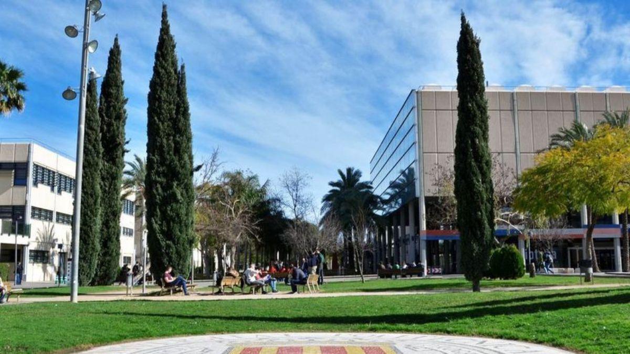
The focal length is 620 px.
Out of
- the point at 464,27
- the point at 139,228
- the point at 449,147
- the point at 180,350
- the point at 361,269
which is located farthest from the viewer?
the point at 139,228

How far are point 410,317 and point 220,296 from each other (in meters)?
10.9

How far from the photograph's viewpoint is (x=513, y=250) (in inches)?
1154

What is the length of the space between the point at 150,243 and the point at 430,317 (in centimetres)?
1584

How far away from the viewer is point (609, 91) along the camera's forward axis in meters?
56.0

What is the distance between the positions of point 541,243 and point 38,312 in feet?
158

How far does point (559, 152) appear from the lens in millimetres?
29016

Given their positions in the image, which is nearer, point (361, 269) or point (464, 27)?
point (464, 27)

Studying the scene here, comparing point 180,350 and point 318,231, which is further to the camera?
point 318,231

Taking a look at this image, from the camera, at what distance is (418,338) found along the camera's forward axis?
10.9 m

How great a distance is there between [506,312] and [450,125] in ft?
141

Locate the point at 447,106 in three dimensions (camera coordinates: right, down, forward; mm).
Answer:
(11646, -6251, 54688)

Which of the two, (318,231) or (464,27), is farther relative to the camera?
(318,231)

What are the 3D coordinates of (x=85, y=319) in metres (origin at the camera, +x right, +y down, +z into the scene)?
(-4.94, 3.07, 13.38)

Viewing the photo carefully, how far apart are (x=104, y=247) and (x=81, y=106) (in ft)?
52.5

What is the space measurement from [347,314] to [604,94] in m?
50.0

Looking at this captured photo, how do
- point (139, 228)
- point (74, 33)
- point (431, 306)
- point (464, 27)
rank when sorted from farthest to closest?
point (139, 228)
point (464, 27)
point (74, 33)
point (431, 306)

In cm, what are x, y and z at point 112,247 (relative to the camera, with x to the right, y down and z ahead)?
(-1101, 385, 3372)

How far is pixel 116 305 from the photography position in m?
17.4

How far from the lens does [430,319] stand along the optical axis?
518 inches

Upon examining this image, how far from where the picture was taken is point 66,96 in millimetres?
19203

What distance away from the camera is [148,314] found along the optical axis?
47.9 ft

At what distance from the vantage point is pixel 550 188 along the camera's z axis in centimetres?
2772
